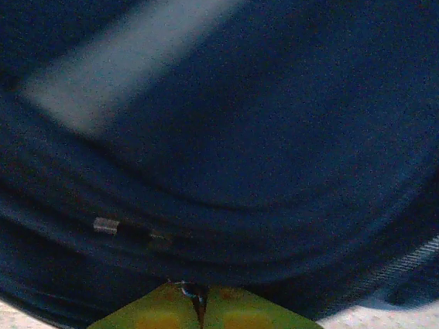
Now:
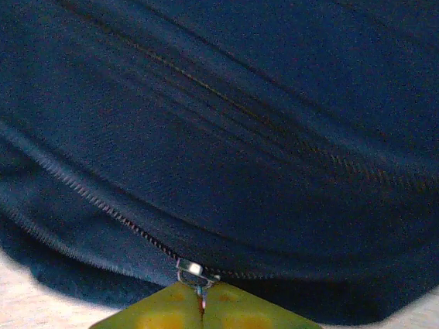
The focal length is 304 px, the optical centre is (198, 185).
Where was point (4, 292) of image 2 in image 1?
out of view
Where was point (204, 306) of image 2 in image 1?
on the gripper
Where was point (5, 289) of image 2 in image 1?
out of view
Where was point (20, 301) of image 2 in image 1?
out of view
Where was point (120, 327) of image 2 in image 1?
on the gripper
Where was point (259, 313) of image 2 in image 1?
on the gripper
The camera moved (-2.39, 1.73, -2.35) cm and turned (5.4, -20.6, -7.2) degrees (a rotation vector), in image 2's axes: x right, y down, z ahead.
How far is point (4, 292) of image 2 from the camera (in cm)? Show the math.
Match in image 1: out of view, so can't triangulate
Depth: about 24.8 cm
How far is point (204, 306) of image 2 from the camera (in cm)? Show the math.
Match in image 1: it moves with the camera, so can't triangulate
Depth: about 7.5 cm
